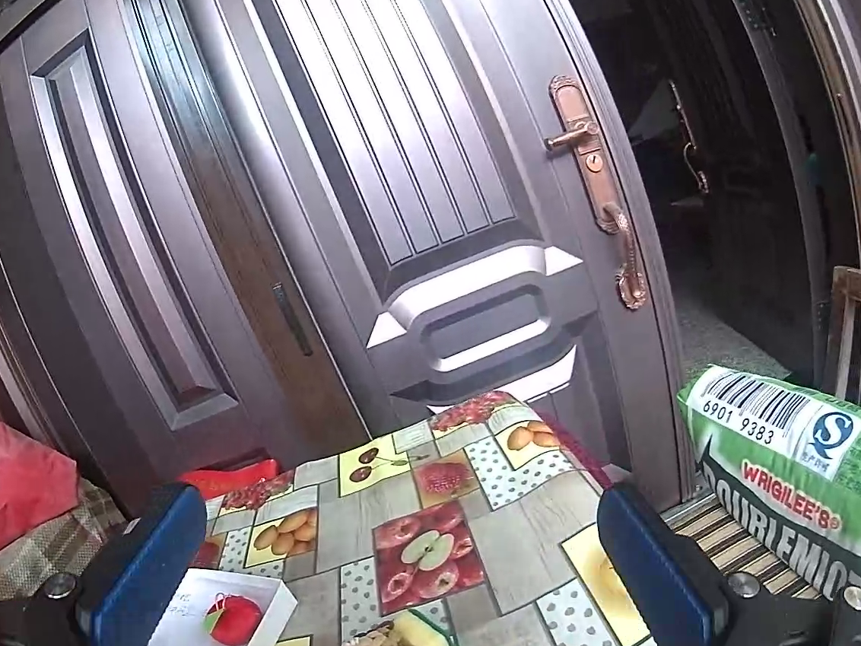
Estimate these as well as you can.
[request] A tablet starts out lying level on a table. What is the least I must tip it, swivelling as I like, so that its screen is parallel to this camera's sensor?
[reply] 73 degrees
